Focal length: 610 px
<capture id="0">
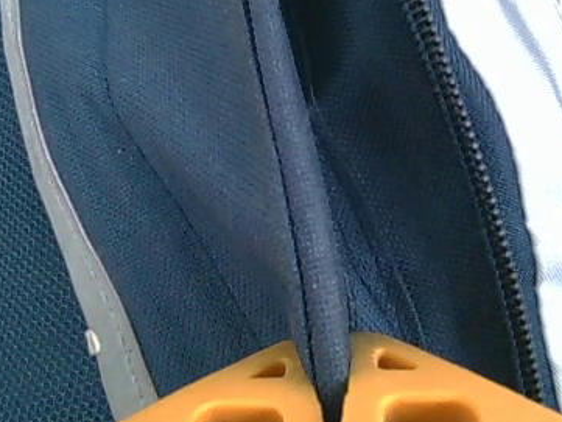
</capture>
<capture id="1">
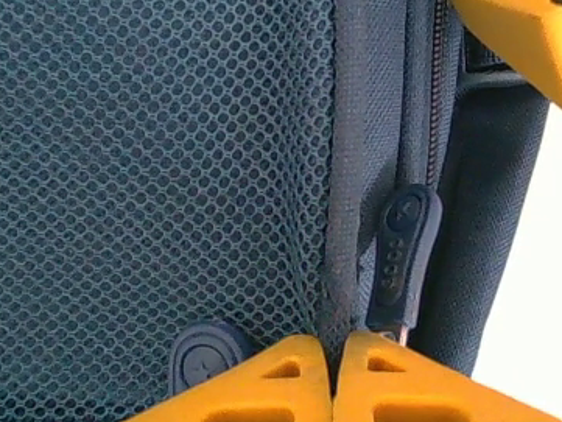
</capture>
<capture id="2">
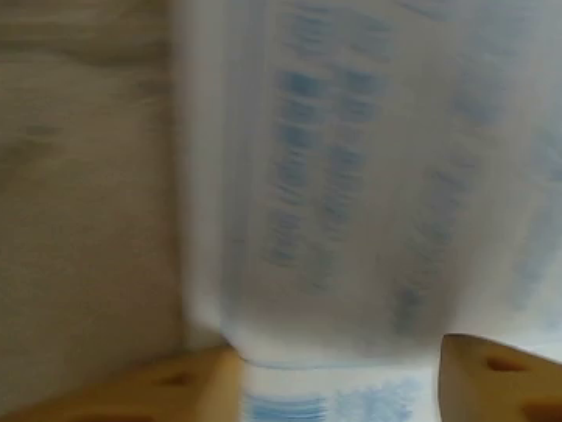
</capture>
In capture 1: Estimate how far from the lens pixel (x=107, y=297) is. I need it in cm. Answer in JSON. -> {"answer_cm": 12.1}
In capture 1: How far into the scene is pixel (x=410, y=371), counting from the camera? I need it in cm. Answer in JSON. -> {"answer_cm": 7.9}
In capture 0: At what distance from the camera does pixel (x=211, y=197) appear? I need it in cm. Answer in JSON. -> {"answer_cm": 10.5}
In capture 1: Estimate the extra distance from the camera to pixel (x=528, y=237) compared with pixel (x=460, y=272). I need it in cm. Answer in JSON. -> {"answer_cm": 7.2}
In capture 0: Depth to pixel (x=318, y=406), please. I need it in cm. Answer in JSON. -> {"answer_cm": 7.2}
